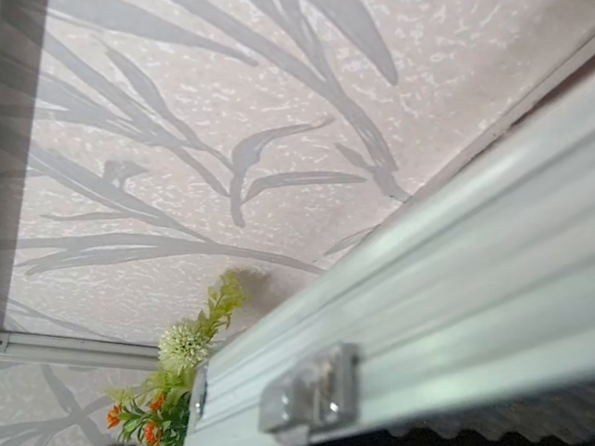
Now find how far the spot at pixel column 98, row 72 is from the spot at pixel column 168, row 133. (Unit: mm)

Just about 81 millimetres.

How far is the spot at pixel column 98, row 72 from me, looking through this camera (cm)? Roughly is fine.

Approximately 43 centimetres.

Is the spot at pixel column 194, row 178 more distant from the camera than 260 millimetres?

Yes

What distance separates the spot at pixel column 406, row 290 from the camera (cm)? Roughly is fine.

9 centimetres or so.

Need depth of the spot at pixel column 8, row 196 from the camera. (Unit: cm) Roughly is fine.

59 centimetres from the camera.

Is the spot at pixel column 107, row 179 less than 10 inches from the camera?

No

